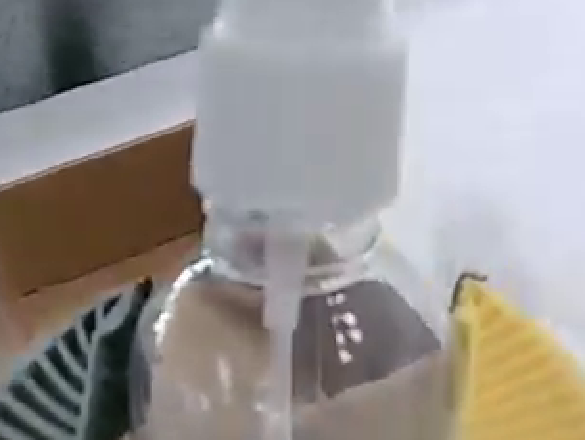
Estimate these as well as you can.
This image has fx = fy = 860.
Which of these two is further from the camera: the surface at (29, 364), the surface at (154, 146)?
The surface at (154, 146)

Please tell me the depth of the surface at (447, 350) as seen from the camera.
4.3 inches

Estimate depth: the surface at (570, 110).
16.0 inches

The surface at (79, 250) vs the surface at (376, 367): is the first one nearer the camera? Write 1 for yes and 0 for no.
0

